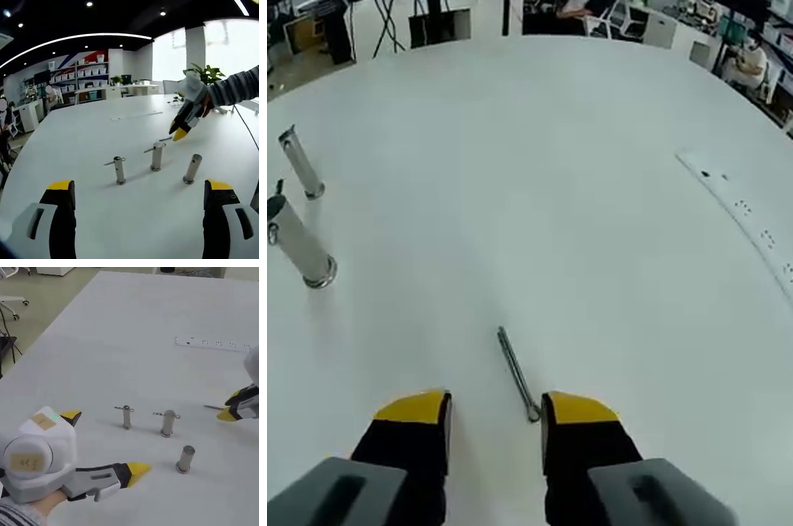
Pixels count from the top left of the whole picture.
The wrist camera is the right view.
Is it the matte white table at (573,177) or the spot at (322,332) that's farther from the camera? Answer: matte white table at (573,177)
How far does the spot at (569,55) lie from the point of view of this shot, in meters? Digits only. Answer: 0.428
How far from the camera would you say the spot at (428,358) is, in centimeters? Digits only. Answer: 14.2
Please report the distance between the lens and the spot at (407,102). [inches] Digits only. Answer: 11.1
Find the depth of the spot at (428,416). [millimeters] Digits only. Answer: 86
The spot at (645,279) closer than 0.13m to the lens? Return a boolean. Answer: False
